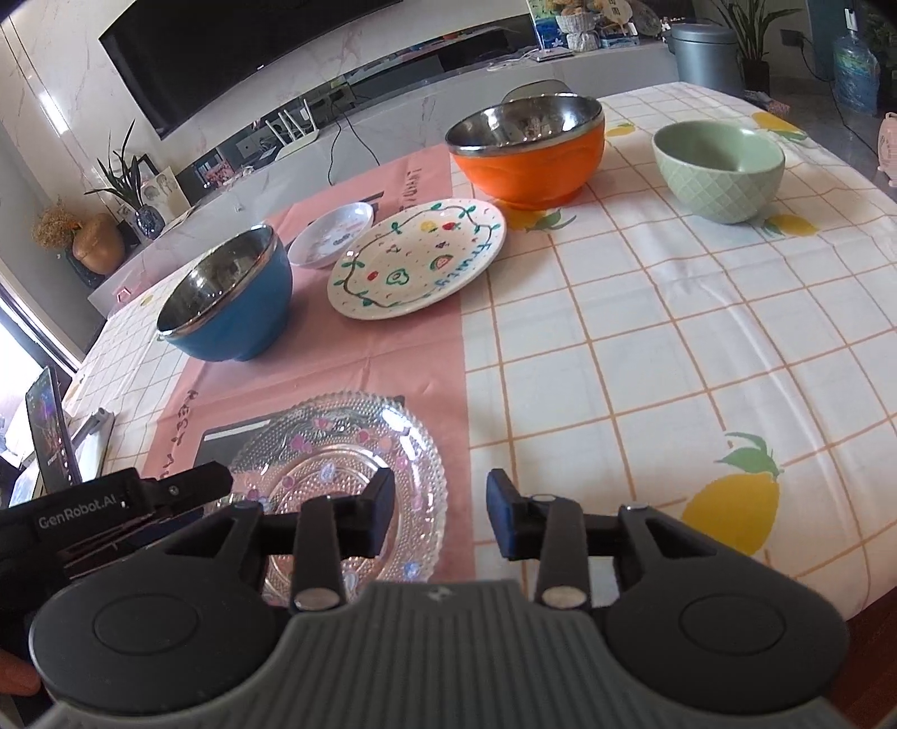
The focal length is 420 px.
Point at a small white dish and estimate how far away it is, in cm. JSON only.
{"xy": [334, 233], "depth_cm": 38.7}
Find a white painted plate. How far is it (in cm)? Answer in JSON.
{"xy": [418, 255], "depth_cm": 29.8}
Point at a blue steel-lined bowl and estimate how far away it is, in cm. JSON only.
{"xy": [236, 314], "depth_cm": 25.6}
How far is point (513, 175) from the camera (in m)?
0.25
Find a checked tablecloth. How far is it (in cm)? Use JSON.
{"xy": [645, 365], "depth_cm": 18.2}
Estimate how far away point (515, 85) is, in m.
1.13
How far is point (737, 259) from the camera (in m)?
0.20
